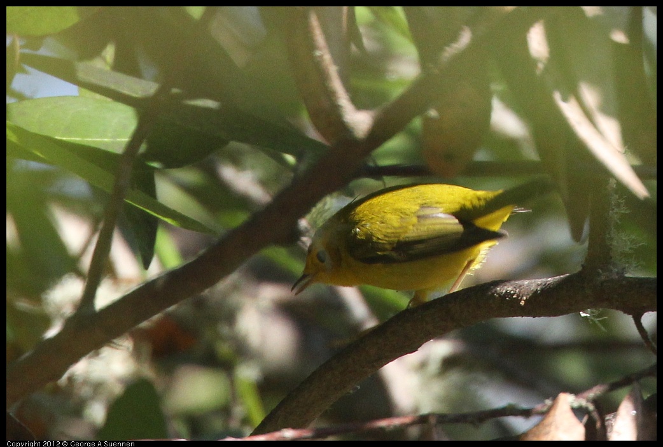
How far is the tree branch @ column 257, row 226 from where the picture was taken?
Roughly 298 millimeters.
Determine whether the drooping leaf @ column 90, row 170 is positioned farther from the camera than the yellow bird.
No
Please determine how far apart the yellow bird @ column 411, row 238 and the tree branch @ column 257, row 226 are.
Somewhere around 115 millimeters.
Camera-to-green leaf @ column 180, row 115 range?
The depth is 335 millimeters.
